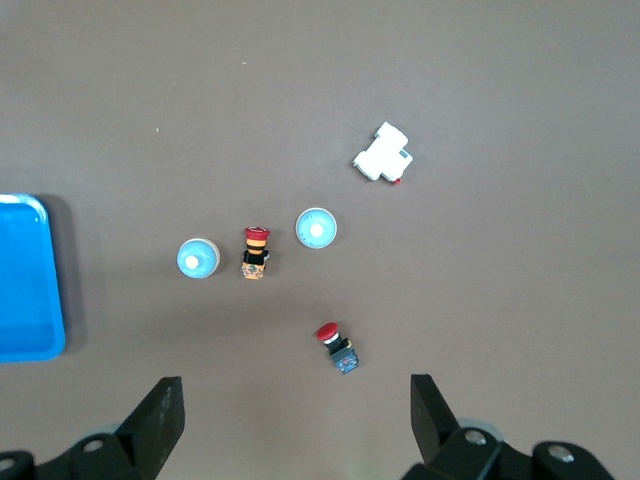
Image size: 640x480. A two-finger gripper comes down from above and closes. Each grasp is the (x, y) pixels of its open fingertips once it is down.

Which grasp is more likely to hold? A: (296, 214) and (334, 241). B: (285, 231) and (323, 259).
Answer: A

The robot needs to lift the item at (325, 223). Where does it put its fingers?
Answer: [[290, 224], [341, 230]]

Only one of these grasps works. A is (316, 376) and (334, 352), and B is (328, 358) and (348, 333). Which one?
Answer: B

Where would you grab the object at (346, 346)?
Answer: [[324, 354], [354, 335]]

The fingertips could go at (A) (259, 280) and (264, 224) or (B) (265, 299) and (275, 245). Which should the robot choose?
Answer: A

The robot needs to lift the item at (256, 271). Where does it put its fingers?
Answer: [[239, 250], [276, 253]]

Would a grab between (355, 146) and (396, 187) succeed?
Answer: Yes

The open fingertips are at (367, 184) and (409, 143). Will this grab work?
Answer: Yes

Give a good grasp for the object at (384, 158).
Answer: [[364, 141], [405, 176]]

